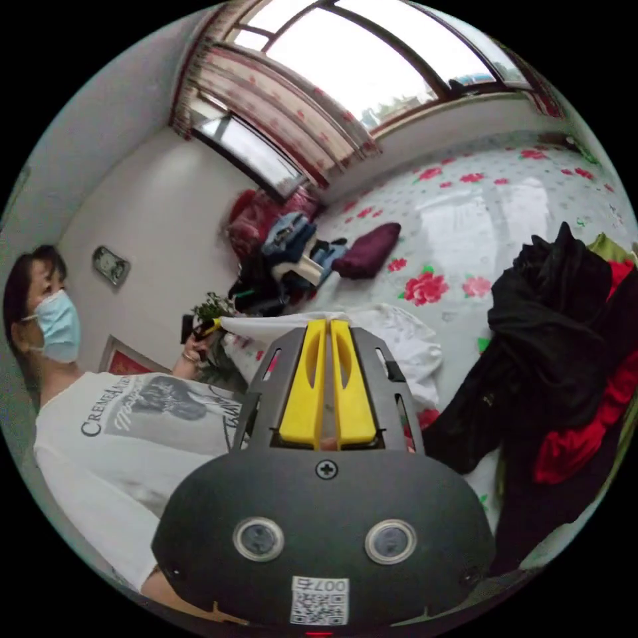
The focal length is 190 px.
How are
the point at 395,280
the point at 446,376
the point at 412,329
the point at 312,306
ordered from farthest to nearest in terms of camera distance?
the point at 312,306
the point at 395,280
the point at 412,329
the point at 446,376

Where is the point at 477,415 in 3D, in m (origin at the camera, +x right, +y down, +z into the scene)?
(0.321, 0.181, 0.276)

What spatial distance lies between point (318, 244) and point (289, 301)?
464mm

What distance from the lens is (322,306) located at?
101.0 cm

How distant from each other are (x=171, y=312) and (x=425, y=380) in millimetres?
2606

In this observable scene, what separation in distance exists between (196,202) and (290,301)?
6.789 ft

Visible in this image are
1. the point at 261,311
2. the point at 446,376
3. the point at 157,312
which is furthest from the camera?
the point at 157,312

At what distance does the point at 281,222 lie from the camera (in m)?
0.99

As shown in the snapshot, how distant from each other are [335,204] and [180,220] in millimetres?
2015

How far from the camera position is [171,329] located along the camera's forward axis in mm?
1917

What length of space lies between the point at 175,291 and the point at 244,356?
4.798ft

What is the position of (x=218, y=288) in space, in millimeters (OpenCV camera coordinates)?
(-1303, -481, 2180)

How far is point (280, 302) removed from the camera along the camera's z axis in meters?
1.33

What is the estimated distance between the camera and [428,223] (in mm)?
772

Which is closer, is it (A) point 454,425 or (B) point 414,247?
(A) point 454,425

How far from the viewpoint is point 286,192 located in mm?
1984

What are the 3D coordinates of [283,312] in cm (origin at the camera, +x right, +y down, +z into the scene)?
(-26.8, -10.3, 133.5)

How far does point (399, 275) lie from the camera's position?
730 millimetres

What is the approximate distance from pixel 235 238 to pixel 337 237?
1.36m

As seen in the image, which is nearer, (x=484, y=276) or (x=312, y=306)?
(x=484, y=276)

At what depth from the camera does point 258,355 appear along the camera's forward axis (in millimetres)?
1221

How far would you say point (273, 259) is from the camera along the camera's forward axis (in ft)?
3.45

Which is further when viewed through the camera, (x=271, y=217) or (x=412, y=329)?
(x=271, y=217)
